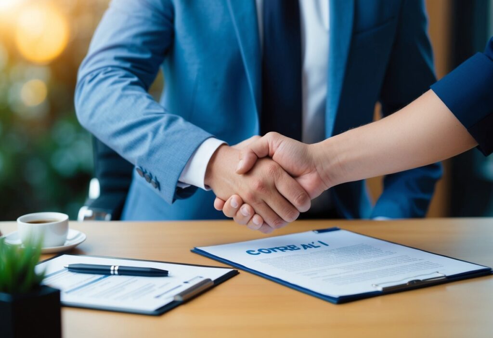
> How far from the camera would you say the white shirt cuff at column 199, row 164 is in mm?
1122
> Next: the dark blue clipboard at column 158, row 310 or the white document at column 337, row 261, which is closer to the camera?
dark blue clipboard
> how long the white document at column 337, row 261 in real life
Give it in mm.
343
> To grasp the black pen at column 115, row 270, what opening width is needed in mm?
11
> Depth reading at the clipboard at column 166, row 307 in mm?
779
